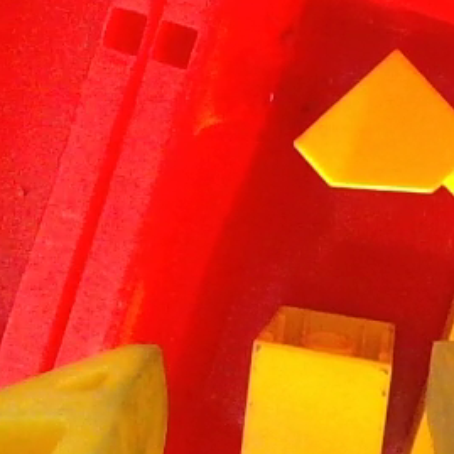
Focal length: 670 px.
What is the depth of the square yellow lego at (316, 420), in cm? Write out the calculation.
Physical span ≈ 3.2 cm
Edge pixels: (245, 411), (384, 429)
Apparent span = √((384 − 245)² + (429 − 411)²) = 140 px
Distance from the camera = focal length × physical span / apparent span = 670 × 3.2 / 140 = 15.3 cm
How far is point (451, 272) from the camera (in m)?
0.174
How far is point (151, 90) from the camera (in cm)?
10.9
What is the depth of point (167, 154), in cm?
10.9
